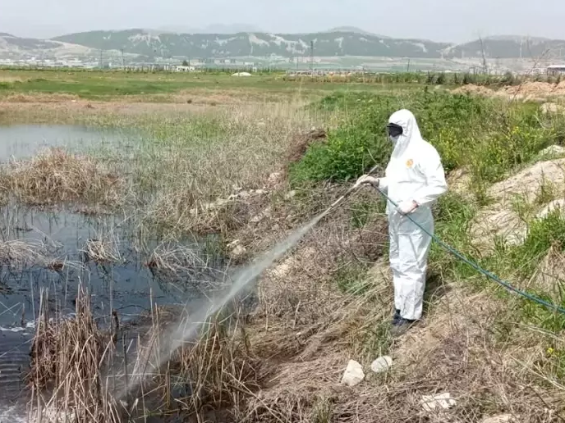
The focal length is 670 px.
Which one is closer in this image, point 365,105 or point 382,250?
point 382,250

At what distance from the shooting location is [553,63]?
1091cm

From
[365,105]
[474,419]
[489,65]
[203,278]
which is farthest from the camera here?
[365,105]

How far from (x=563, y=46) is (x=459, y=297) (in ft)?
19.2

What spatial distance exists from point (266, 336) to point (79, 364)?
2.98 metres

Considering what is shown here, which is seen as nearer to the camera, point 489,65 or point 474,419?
point 474,419

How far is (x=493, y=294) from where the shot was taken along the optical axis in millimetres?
7002

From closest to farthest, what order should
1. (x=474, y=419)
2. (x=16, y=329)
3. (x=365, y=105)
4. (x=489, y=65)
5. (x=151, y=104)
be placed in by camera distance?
1. (x=474, y=419)
2. (x=16, y=329)
3. (x=489, y=65)
4. (x=365, y=105)
5. (x=151, y=104)

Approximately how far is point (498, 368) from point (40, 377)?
451 cm

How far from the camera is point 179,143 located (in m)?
19.5

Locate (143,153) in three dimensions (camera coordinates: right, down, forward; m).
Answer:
(-3.95, -1.65, 18.67)

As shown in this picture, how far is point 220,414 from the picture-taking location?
669cm

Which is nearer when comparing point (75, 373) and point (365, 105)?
point (75, 373)

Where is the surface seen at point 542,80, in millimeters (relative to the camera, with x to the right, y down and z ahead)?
(9216, -4687, 25109)

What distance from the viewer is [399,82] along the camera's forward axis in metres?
38.8

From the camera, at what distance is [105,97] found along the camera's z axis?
44.1 metres

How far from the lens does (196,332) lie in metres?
7.85

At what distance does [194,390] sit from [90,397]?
1638 mm

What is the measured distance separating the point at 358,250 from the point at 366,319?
192cm

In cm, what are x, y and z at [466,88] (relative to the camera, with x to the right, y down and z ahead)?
(576, -389, 2196)

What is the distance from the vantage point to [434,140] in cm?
1262

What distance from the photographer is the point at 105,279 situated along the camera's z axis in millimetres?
10540

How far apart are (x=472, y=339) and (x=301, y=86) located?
4540cm
